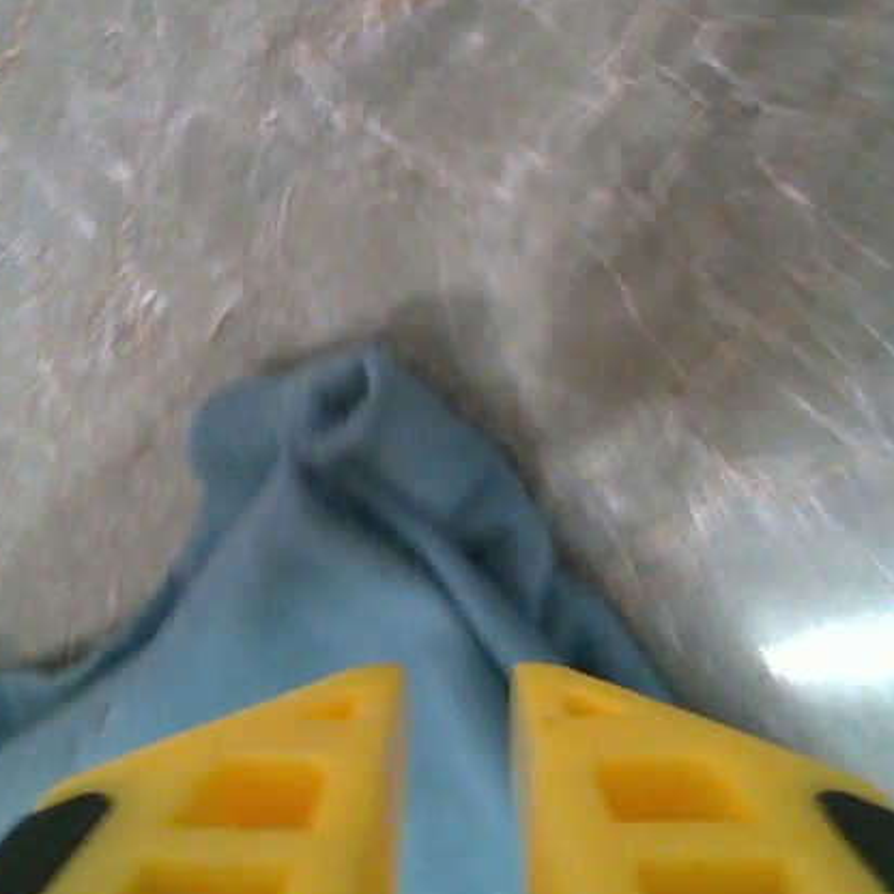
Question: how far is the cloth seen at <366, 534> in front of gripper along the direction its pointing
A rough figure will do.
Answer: Approximately 3 centimetres.

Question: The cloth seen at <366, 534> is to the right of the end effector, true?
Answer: No.

